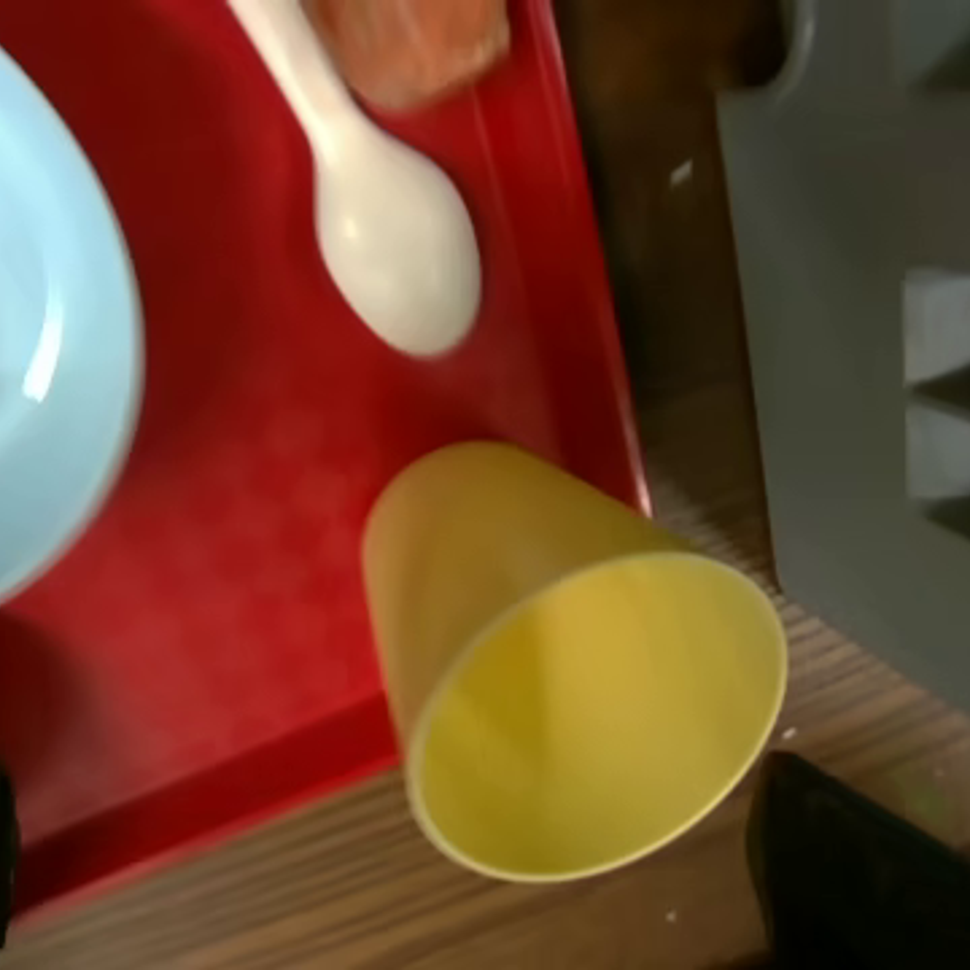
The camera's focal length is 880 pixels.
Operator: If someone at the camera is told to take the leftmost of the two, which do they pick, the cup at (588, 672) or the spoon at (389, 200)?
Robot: the spoon
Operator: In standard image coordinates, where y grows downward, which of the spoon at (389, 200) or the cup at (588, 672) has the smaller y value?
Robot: the spoon
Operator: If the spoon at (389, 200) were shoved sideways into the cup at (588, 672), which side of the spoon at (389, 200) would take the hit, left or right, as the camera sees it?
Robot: right
